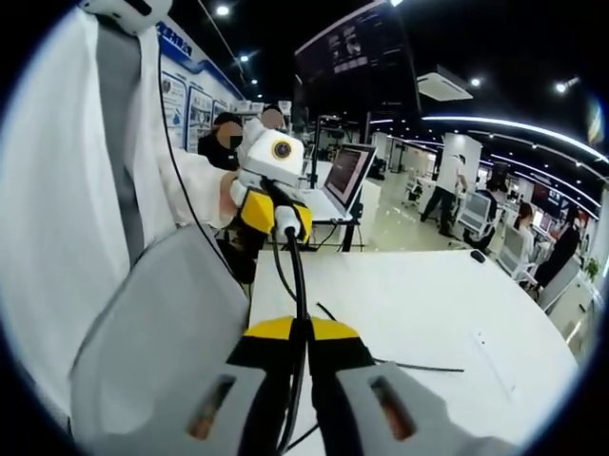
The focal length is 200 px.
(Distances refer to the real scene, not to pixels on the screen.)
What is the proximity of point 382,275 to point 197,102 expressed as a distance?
9.647ft

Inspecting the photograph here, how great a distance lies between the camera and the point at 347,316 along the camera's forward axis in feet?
1.45

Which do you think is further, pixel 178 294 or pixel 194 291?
pixel 194 291

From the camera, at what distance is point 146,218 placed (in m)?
0.22

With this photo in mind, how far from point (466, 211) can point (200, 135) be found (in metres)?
3.95

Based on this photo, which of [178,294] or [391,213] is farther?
[391,213]

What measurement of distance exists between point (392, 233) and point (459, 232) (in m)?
1.35

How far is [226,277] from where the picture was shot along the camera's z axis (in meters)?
0.40

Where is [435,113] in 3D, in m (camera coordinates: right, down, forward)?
(3.314, -2.922, 3.644)

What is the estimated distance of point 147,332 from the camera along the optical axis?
0.553 ft

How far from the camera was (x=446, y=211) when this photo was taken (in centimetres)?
292.8

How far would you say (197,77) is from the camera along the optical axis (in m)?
1.82

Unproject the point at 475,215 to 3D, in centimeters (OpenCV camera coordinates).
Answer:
(231.6, -18.2, 198.0)

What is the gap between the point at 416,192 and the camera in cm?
388.5

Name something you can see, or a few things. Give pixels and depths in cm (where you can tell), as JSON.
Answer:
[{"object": "cable", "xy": [297, 275]}, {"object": "gland", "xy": [286, 224], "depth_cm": 16.8}]

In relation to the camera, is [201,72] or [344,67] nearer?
[344,67]

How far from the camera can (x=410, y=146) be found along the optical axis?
4756 mm

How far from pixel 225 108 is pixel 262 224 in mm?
4070
